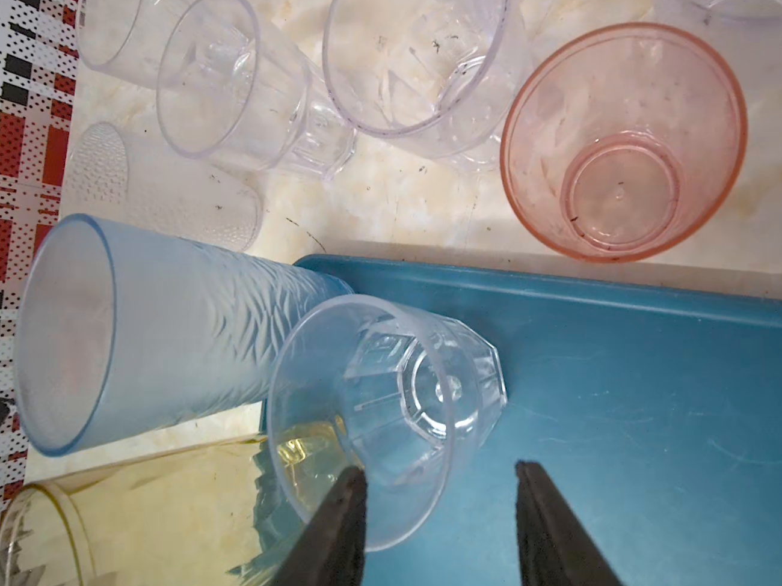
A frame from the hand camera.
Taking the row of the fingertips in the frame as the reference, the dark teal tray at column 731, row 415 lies above it.
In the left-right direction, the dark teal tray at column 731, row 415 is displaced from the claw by 12.5 cm right.
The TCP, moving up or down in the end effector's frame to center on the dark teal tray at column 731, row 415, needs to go 4.1 cm down.
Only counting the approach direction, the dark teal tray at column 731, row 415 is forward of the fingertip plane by 6.7 cm.
